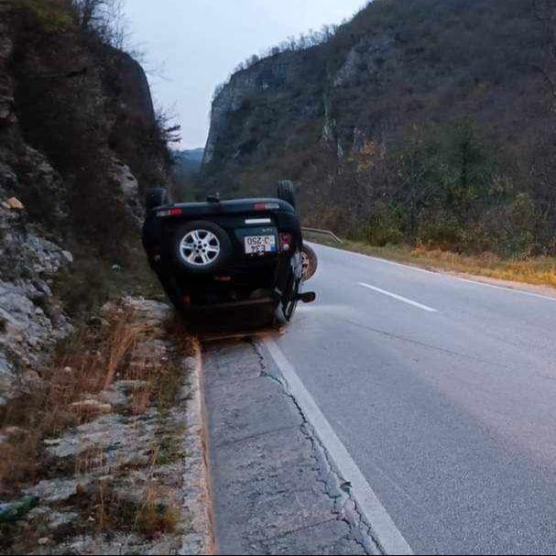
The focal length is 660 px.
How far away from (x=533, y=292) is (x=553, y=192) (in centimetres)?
1282

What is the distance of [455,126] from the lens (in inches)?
1452

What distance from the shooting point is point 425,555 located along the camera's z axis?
10.2ft

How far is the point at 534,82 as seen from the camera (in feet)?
250

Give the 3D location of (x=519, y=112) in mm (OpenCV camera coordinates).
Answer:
(24675, -16917, 67500)

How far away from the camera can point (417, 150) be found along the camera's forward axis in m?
36.0

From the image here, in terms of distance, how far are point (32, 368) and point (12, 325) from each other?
53 cm

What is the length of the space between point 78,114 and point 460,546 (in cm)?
1176

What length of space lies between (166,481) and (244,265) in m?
3.80

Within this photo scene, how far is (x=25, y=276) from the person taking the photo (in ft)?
24.2

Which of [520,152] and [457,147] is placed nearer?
[457,147]

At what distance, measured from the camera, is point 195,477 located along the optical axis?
392cm

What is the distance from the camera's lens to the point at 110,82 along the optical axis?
21.0m

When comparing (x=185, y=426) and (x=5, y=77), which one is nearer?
(x=185, y=426)

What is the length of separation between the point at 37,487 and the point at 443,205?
29895mm

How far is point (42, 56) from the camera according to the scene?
40.7ft

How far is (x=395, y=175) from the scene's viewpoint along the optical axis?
37.5 metres

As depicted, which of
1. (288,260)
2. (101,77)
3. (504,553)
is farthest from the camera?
(101,77)

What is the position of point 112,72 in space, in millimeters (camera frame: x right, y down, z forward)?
(-5373, -6649, 21438)

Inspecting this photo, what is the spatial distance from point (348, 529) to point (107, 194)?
11.3 metres

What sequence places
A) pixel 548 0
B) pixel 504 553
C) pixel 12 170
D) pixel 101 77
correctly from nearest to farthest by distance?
pixel 504 553 < pixel 12 170 < pixel 101 77 < pixel 548 0

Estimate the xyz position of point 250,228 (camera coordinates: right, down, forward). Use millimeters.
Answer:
(-307, -553, 7391)
